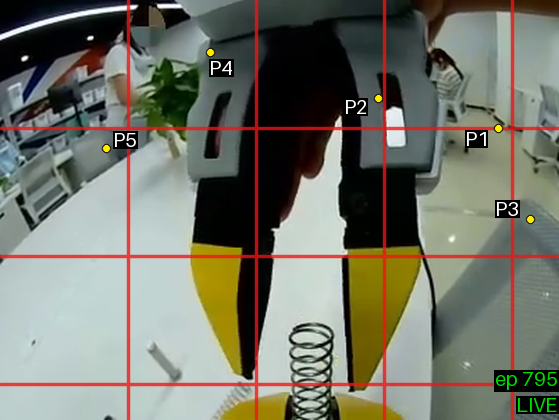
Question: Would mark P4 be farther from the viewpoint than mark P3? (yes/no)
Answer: no

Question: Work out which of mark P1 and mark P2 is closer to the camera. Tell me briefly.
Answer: Mark P2, by the look of it.

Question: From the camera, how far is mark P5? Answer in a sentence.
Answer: It's about 2.51 m away.

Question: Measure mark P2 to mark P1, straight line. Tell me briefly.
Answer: 4.94 m

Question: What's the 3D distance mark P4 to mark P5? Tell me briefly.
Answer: Around 2.99 m.

